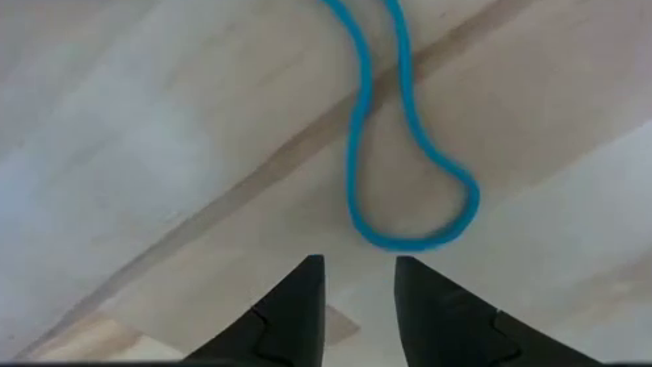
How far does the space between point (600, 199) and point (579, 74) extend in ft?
0.142

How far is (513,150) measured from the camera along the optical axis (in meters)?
0.109

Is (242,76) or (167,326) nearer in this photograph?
(242,76)

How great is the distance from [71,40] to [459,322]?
8.9cm

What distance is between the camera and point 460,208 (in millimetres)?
119

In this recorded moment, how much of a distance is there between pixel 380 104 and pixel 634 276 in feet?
0.384

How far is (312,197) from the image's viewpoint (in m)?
0.112

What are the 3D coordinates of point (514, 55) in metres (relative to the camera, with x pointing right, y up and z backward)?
(0.042, 0.028, -0.095)

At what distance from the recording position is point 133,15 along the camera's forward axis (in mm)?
82

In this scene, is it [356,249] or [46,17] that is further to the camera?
[356,249]

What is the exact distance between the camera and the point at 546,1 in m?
0.088

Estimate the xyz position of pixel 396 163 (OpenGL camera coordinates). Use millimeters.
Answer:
(18, 5, -108)

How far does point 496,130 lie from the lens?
0.105 m

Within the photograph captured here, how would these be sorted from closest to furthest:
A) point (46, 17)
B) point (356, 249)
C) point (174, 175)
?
point (46, 17), point (174, 175), point (356, 249)

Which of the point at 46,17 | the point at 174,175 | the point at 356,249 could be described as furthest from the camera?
the point at 356,249

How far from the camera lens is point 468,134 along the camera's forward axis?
105 mm

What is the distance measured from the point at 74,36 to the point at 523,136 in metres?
0.103

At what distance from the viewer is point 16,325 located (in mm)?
131

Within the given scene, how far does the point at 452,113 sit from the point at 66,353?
0.477 feet

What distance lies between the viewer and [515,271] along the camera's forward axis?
13.8cm

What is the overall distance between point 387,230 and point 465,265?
32mm

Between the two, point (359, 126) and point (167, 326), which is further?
point (167, 326)

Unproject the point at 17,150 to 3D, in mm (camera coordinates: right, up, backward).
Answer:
(-71, 7, -96)
